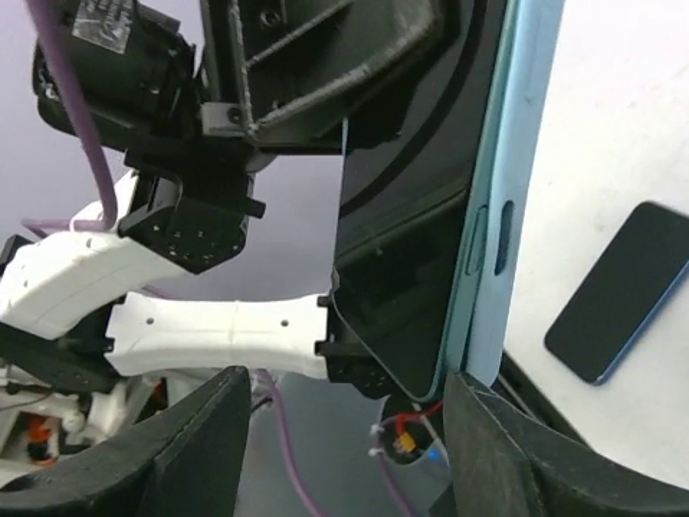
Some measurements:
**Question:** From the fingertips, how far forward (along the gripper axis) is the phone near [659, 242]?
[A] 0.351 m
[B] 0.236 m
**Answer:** B

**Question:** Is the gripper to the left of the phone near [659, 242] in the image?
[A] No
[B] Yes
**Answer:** B

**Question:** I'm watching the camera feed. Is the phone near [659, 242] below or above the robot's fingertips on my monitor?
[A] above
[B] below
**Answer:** A

